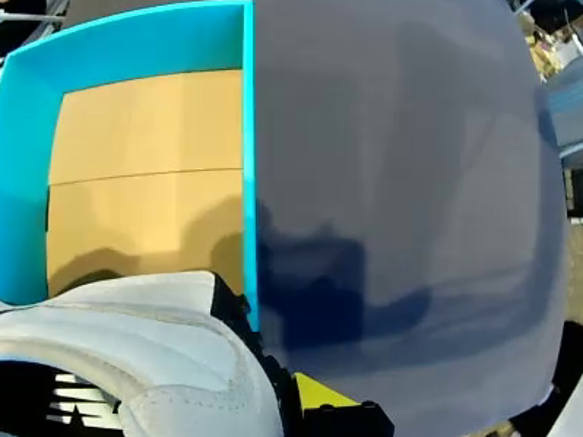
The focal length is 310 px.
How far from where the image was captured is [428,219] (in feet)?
1.344

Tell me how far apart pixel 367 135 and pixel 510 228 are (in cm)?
29.9

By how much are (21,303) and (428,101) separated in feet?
2.089

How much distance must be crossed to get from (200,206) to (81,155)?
7.58 inches

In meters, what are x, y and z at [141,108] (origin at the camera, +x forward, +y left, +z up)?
(0.363, 0.197, 0.153)

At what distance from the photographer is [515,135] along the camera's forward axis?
45.4 cm

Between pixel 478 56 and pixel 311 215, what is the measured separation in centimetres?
47.2

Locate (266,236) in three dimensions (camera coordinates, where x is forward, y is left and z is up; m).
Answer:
(0.376, 0.030, -0.021)

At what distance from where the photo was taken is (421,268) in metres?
0.402

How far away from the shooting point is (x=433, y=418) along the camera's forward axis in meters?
0.390

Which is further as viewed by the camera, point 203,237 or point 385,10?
point 385,10

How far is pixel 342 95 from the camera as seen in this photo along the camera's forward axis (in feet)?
1.335

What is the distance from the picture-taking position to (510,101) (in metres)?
0.461

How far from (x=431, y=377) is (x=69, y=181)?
601mm

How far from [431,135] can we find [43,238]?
0.576 metres

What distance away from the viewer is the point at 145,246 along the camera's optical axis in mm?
351

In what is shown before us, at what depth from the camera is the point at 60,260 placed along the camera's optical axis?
330 millimetres

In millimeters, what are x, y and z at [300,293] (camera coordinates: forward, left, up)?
(376, -11, -92)

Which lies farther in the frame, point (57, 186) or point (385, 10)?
point (385, 10)

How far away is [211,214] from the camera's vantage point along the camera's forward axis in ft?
1.196

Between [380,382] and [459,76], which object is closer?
[380,382]
